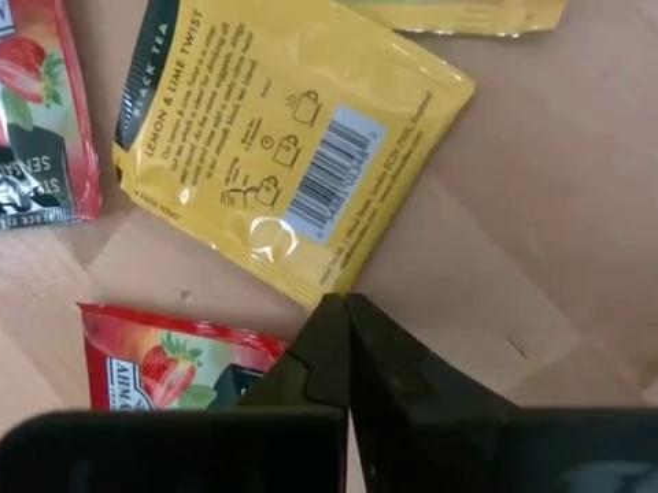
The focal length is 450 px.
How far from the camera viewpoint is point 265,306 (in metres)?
0.119

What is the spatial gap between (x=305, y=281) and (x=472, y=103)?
0.055m

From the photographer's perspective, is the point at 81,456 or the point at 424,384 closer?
the point at 81,456

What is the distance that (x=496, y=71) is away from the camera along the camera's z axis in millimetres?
93

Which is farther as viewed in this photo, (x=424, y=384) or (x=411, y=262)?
(x=411, y=262)

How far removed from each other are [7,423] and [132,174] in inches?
4.64

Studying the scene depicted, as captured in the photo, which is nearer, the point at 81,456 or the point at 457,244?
the point at 81,456

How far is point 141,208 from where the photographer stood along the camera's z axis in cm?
12.4

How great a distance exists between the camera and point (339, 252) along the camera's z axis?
0.347 ft

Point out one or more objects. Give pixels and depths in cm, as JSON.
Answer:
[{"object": "face-down yellow sachet", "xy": [306, 285], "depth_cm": 11.0}, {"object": "red sachet", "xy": [177, 369], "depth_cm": 12.7}]

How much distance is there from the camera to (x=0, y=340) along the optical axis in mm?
152

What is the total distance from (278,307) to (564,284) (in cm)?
6.7

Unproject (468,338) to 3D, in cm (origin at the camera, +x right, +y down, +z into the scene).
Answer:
(3.2, 2.2, 10.6)

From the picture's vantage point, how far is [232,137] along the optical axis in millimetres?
105

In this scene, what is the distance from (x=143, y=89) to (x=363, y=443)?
0.097m

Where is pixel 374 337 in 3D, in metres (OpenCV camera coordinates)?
(0.008, 0.017, 0.083)

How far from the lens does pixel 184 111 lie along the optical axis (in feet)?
0.354

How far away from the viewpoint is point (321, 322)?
8.9cm
